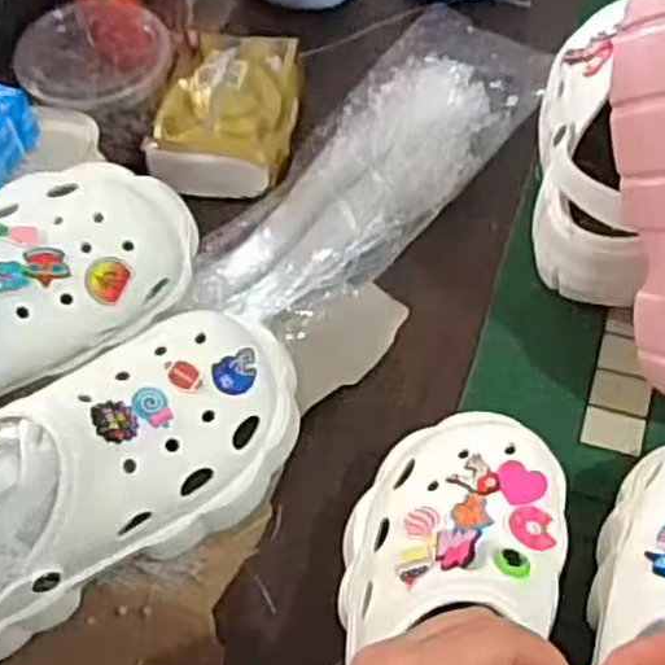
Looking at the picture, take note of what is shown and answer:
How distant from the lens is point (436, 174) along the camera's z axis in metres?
0.686

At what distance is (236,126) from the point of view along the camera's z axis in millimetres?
684

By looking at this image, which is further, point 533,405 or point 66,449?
point 533,405

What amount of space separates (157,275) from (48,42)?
25.6cm

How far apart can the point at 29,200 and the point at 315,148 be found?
0.763 ft

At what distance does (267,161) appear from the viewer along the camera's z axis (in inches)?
26.94

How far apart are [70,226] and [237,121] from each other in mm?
182

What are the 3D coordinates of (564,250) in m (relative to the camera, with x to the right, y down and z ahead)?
(0.153, -0.053, 0.592)

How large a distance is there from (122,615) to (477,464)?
9.03 inches

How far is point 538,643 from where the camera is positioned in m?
0.320

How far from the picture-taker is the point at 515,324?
629 millimetres

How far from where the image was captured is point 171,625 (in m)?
0.516

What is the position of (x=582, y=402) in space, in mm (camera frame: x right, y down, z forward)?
(167, 47, 588)

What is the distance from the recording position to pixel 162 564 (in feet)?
1.740

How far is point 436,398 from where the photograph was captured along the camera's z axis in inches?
23.87

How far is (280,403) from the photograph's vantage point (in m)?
0.543

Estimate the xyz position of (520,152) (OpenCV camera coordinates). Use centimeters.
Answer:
(14.4, -13.7, 70.0)

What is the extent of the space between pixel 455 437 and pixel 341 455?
0.097 metres

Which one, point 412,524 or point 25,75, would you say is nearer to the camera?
point 412,524

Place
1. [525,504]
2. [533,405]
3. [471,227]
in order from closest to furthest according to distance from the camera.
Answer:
[525,504]
[533,405]
[471,227]

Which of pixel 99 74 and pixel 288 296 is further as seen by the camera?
pixel 99 74

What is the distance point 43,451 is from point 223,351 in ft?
0.391

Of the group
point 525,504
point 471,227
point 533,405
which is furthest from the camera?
point 471,227
